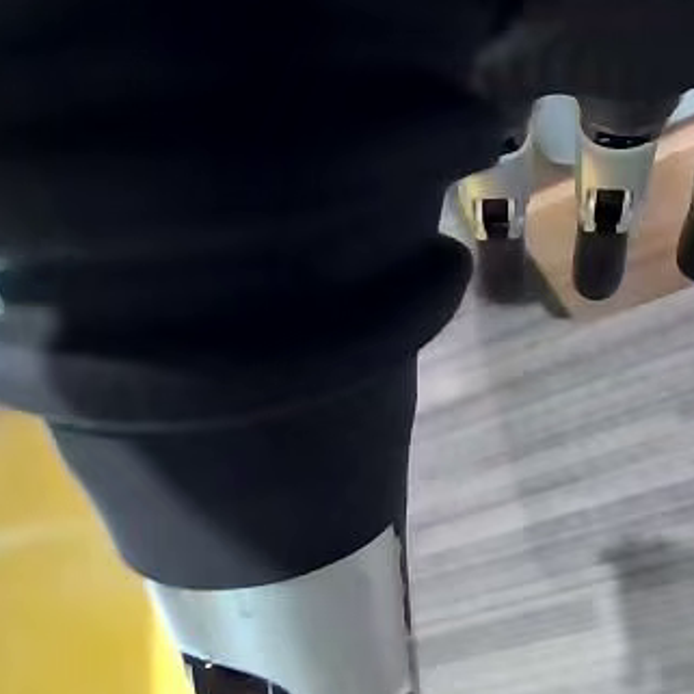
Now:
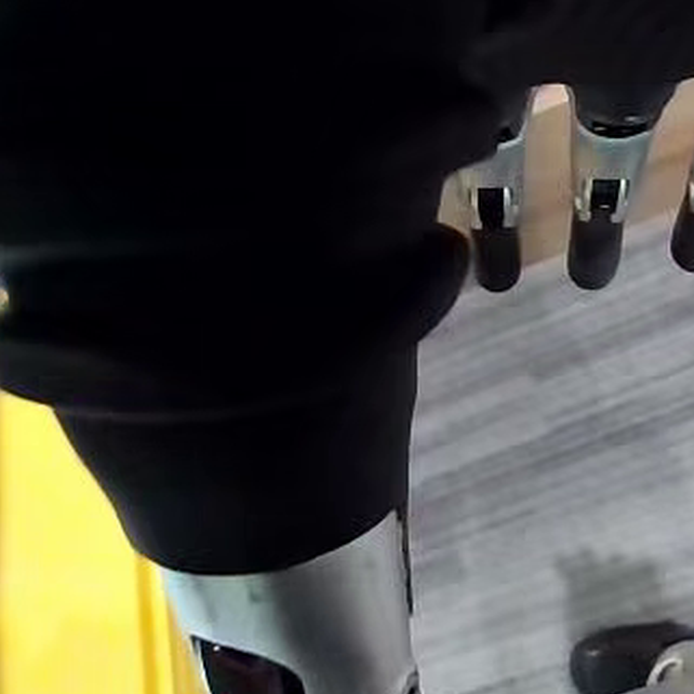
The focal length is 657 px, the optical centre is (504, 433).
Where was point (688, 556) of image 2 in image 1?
out of view
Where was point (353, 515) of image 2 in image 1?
on the gripper
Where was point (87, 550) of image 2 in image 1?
hidden
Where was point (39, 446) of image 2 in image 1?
hidden
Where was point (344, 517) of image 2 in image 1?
on the gripper
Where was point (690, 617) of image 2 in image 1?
out of view
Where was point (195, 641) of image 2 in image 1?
on the gripper
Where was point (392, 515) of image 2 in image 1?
on the gripper
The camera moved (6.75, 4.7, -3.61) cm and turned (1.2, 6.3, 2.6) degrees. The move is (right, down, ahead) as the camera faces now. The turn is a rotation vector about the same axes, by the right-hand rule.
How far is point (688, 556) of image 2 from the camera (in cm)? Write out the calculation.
Same point in image 1: out of view, so can't triangulate
Depth ≈ 58.4 cm
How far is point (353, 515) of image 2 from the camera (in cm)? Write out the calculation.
Same point in image 1: it moves with the camera, so can't triangulate
Depth ≈ 6.0 cm
